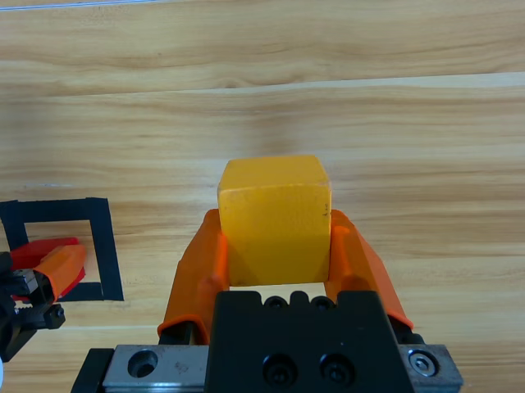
From the viewpoint of this photo, the plain yellow cube is 115 millimetres away.
The span of the plain yellow cube from edge to edge is 40 millimetres.
